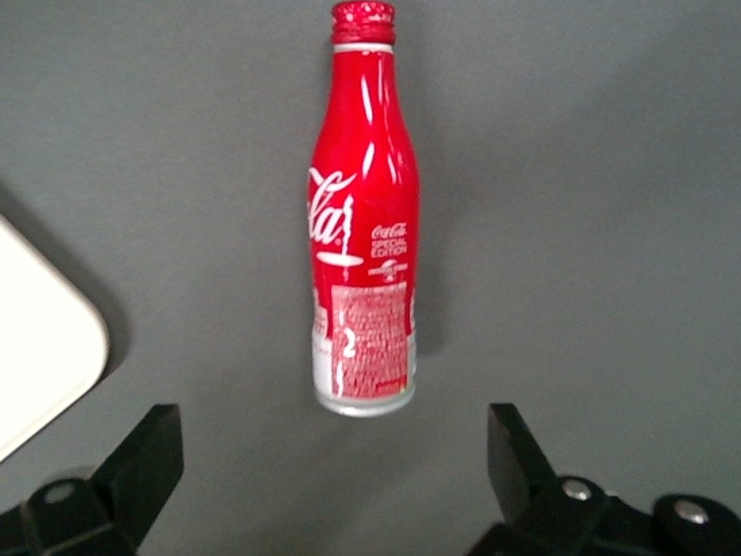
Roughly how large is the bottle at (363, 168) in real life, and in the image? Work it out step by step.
Physical size ~ 18.4 cm
Endpoints: (363, 0), (363, 415)
Apparent size = 415 - 0 = 415 px
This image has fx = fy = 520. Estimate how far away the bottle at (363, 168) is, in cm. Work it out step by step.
Depth = focal length * physical size / apparent size = 520 * 18.4 / 415 = 23.1 cm
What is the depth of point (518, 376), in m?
0.301
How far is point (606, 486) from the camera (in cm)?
32.2
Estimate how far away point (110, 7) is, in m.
0.243
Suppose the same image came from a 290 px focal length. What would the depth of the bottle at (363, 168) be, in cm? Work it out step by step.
Depth = focal length * physical size / apparent size = 290 * 18.4 / 415 = 12.9 cm
